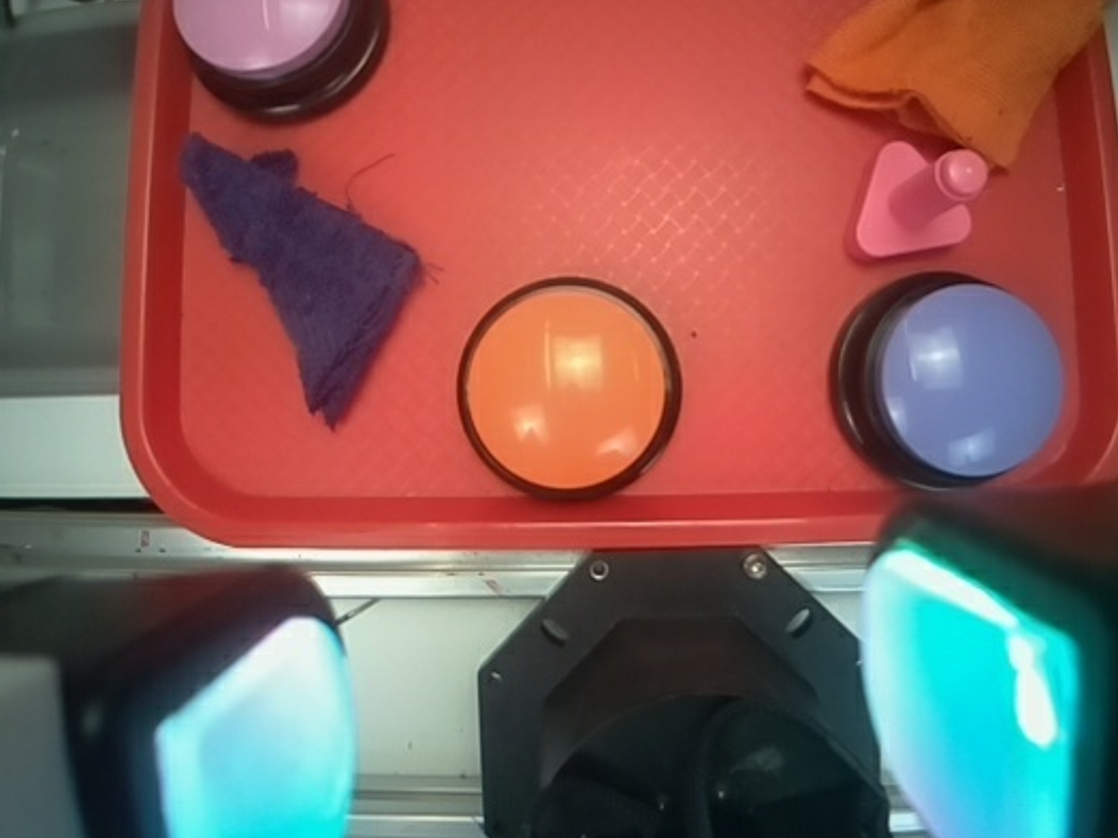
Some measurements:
open gripper how much for the orange button?
approx. 0.077 m

What distance is the orange button from the camera at?
approx. 0.243 m

